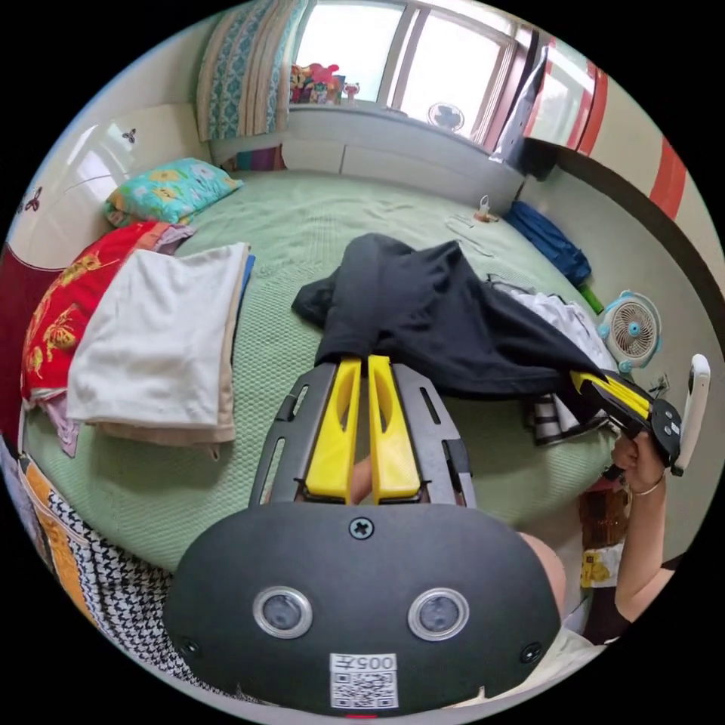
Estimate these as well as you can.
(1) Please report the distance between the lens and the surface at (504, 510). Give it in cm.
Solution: Roughly 24.8 centimeters from the viewpoint.
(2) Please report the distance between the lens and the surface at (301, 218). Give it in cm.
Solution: Roughly 57.8 centimeters from the viewpoint.
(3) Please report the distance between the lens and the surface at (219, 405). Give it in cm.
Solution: Roughly 21.7 centimeters from the viewpoint.
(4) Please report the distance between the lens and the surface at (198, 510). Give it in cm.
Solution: Roughly 18.6 centimeters from the viewpoint.
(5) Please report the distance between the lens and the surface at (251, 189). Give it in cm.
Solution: Roughly 74.0 centimeters from the viewpoint.
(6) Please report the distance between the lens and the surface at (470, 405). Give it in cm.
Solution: Roughly 33.2 centimeters from the viewpoint.
